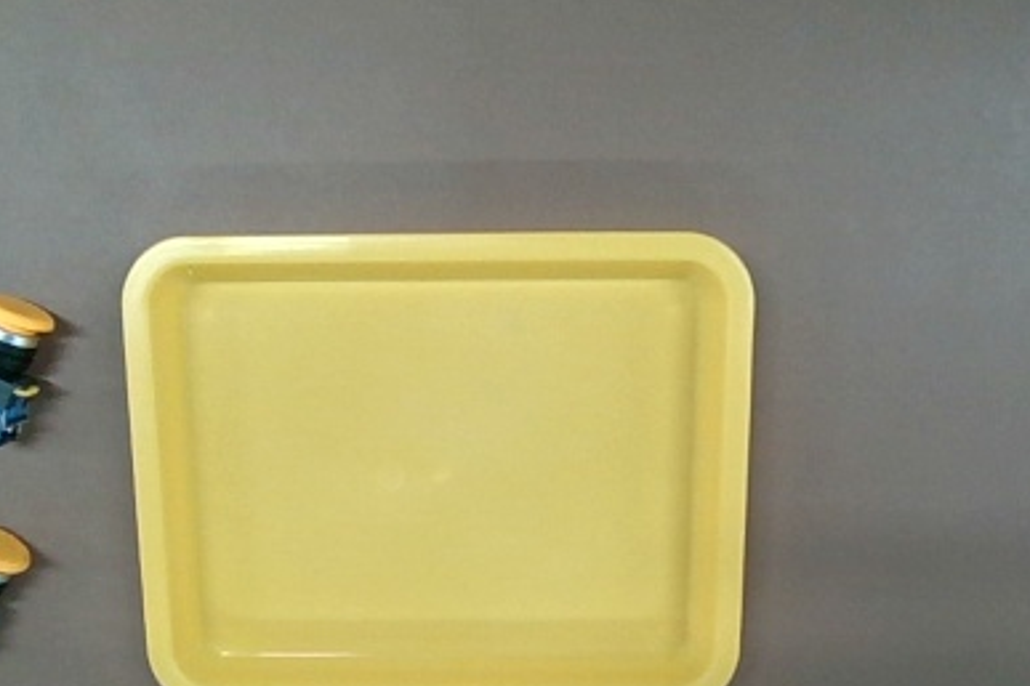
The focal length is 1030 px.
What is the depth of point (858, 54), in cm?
54.7
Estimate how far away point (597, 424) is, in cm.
58.6
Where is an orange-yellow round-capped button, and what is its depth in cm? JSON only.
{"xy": [19, 317], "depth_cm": 55.4}
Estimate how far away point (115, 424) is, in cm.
59.0
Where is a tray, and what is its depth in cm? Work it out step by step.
Position in the image: (440, 463)
Opposite edges: (137, 473), (743, 473)
Apparent size = 743 - 137 = 606 px
Actual size: about 33.7 cm
Distance from the camera = focal length * actual size / apparent size = 1030 * 33.7 / 606 = 57.3 cm
